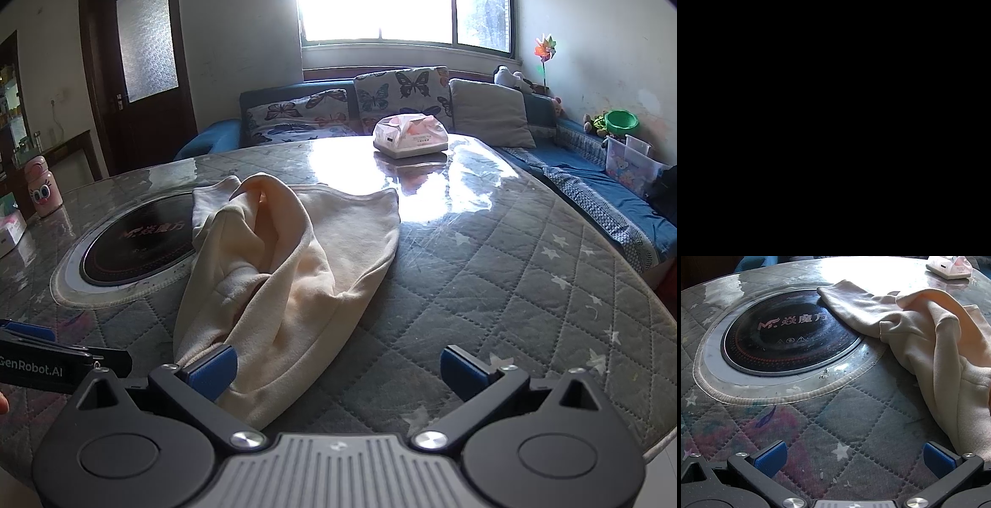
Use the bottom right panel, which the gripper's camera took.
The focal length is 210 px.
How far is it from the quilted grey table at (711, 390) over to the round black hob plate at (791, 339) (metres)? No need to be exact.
Around 0.13 m.
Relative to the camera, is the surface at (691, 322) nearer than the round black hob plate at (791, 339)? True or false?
False.
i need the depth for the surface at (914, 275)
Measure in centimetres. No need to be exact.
Around 45 cm.
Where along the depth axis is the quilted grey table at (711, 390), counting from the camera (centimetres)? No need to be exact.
Around 23 cm.
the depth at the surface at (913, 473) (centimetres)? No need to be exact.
Around 16 cm.
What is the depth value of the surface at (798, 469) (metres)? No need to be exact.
Around 0.17 m.
